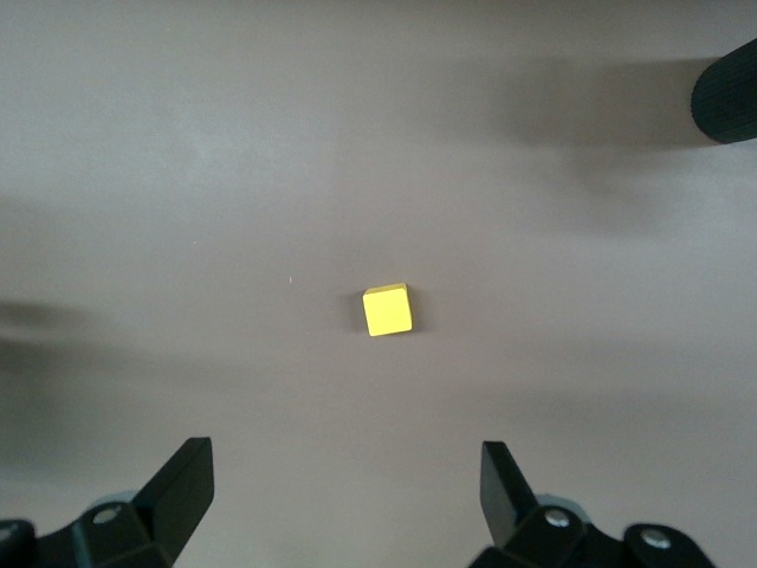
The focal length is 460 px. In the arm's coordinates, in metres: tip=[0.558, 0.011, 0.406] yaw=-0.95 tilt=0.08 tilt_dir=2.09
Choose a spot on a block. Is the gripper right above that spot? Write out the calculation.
Block: pixel (387, 310)
Spot straight below the gripper: (393, 303)
Gap right in the picture ≈ -0.007 m
Gap up in the picture ≈ -0.008 m
Picture right, in the arm's axes = (cos(yaw), sin(yaw)) = (cos(-0.95), sin(-0.95)) = (0.582, -0.813)
Picture up, in the arm's axes = (-sin(yaw), cos(yaw)) = (0.813, 0.582)
Move = gap right × picture right + gap up × picture up = -0.007 × (0.582, -0.813) + (-0.008) × (0.813, 0.582) = (-0.011, 0.001) m
New position = tip + move = (0.558, 0.011) + (-0.011, 0.001) = (0.547, 0.012) m
Distance to move = √((-0.011)² + 0.001²) = 0.011 m
Lined up (within 0.02 m)? 0.011 < 0.02, so yes
